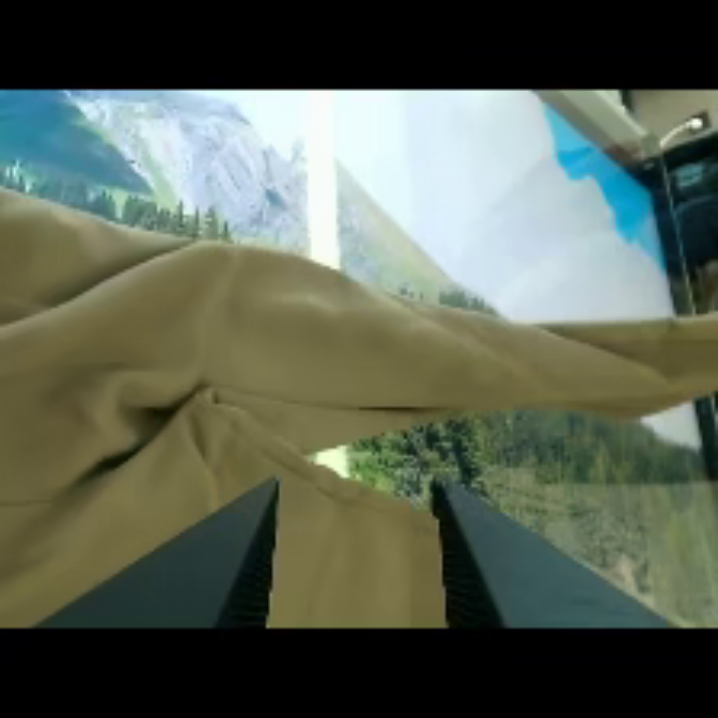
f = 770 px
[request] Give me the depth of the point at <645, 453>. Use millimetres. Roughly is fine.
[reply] 905 mm
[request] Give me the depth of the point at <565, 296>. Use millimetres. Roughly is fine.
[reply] 877 mm
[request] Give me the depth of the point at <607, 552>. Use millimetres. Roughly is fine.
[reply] 770 mm
